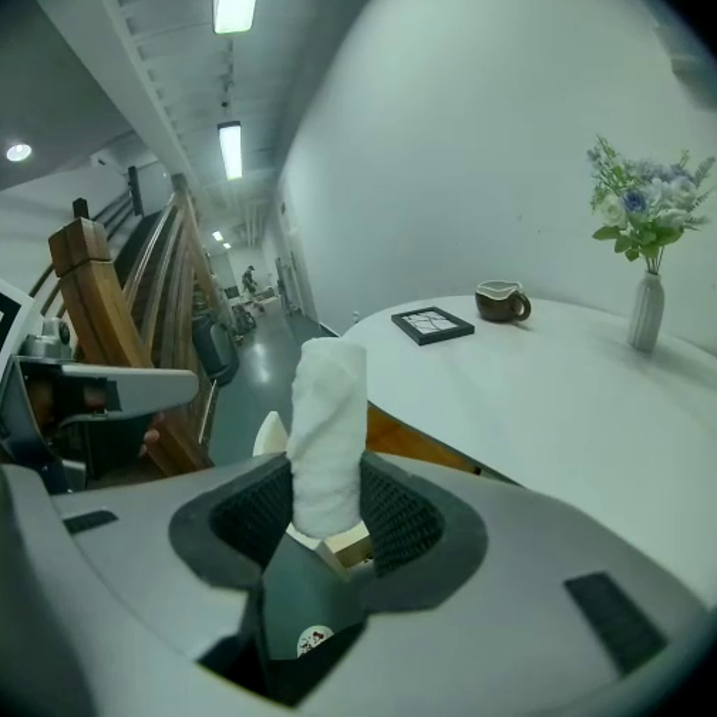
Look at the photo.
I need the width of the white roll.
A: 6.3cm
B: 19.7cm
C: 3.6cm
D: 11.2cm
C
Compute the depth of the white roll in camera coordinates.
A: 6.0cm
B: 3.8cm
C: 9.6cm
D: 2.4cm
C
